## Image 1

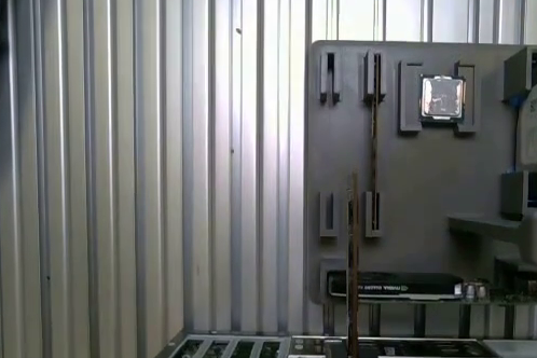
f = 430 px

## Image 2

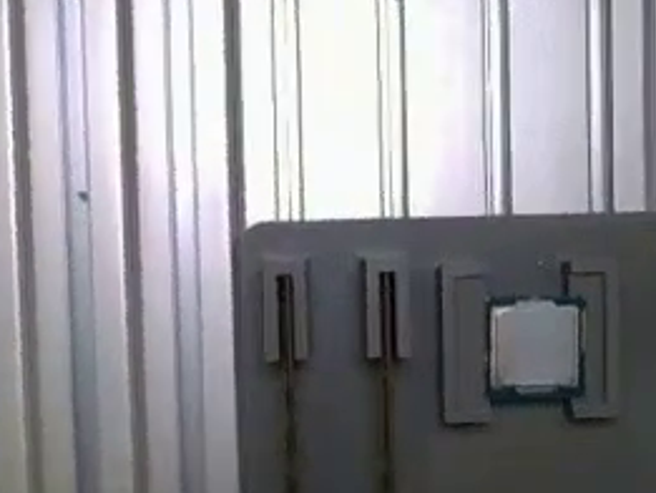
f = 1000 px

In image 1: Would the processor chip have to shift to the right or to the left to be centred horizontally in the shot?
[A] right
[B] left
[B] left
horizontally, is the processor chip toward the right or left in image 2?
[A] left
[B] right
[B] right
